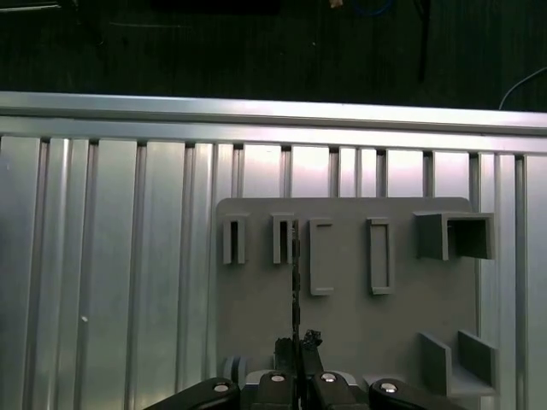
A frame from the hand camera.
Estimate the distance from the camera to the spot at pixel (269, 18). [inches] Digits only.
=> 43.3
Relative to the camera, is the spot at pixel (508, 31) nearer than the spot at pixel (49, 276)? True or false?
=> false
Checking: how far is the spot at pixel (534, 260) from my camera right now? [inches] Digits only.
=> 11.0
